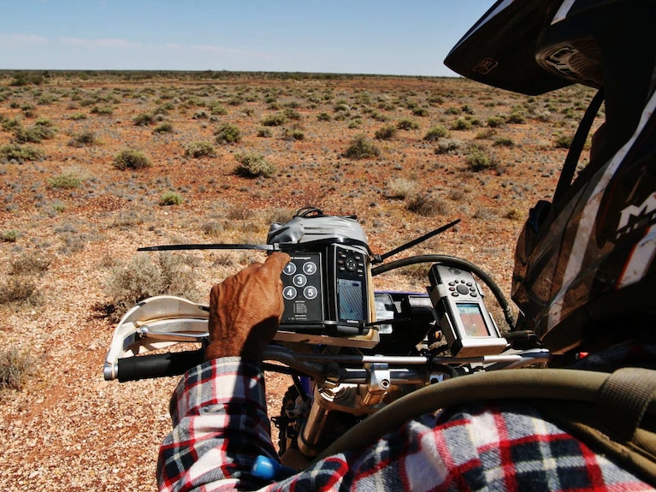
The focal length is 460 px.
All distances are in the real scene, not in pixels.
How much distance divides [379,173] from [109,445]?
9.81 meters

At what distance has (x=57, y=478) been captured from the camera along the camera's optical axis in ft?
10.3

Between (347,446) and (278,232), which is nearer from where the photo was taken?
(347,446)

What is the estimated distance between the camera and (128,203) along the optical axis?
9097mm

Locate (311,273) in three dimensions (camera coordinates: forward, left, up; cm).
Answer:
(150, 5, -9)

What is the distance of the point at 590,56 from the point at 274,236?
1.08 m

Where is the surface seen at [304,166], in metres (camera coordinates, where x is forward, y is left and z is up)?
(12.62, 0.64, 2.21)

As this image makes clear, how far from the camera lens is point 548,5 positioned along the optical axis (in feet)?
3.93

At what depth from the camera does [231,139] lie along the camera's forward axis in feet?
50.8

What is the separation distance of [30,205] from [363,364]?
30.4 ft

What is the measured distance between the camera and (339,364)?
1.63 meters

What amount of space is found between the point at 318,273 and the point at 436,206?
793cm

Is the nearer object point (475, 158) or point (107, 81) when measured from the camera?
point (475, 158)

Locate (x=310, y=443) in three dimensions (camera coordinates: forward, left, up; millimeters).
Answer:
(2024, 77, -878)

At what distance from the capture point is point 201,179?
11.2m

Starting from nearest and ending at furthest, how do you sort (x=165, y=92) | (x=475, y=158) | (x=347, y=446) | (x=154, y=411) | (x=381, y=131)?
(x=347, y=446), (x=154, y=411), (x=475, y=158), (x=381, y=131), (x=165, y=92)

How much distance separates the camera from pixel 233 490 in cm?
93

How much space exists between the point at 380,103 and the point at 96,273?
950 inches

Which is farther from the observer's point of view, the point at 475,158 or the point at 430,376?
the point at 475,158

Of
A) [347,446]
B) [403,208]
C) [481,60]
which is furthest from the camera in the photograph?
[403,208]

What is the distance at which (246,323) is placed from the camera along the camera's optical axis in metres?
1.15

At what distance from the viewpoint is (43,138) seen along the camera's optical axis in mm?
15074

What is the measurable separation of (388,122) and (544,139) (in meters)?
6.48
